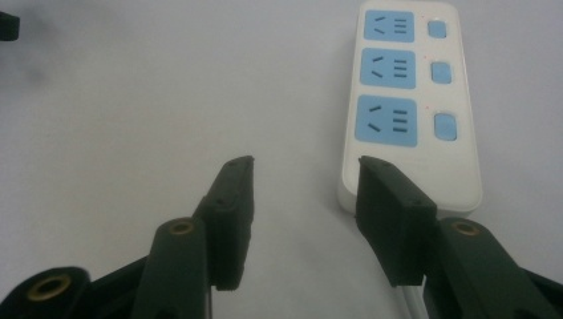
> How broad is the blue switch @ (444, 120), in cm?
Best guess: 1.2 cm.
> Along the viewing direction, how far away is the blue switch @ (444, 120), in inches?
Approximately 6.5 in.
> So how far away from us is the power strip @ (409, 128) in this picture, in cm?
Depth: 16.3 cm.
